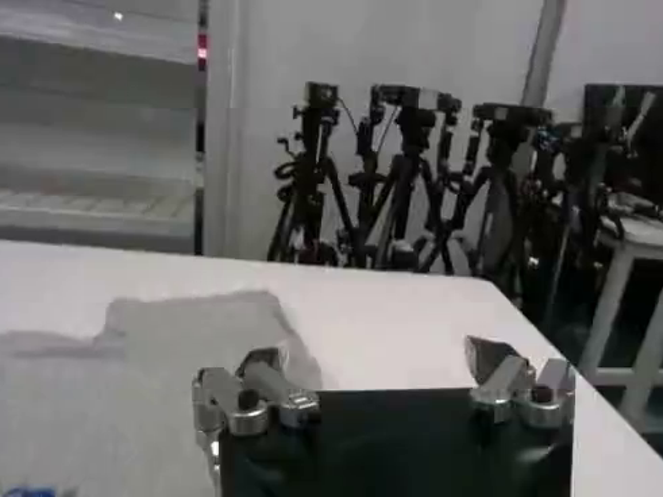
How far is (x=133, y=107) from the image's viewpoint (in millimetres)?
1277

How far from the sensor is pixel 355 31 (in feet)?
4.883

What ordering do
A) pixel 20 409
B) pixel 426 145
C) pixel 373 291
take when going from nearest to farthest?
pixel 20 409 < pixel 373 291 < pixel 426 145

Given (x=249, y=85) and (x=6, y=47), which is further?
(x=249, y=85)

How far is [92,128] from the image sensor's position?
1.282 meters

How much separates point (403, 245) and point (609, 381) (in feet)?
2.775

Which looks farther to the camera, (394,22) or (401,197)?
(394,22)

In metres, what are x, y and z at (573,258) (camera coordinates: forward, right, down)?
(1.239, 0.702, 0.029)

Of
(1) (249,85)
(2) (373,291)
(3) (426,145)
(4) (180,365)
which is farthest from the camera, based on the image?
(1) (249,85)

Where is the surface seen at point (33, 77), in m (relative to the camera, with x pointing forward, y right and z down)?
(1.230, -0.770, -0.442)

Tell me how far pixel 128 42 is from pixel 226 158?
481 millimetres

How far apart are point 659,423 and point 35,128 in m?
2.023

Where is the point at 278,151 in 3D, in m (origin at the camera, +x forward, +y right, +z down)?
(1.546, -0.174, -0.327)

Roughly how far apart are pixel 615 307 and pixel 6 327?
1.419 metres

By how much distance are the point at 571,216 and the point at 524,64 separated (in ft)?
2.261

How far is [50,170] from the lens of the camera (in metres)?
1.301

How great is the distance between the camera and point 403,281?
2.139 ft

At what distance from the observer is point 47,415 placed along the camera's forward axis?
33.8 centimetres

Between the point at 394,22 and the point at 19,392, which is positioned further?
the point at 394,22

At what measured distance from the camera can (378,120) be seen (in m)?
1.111

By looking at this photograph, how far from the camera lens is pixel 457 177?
133.9 centimetres

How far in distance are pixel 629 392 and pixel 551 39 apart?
4.032 ft

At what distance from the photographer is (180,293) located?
1.794ft
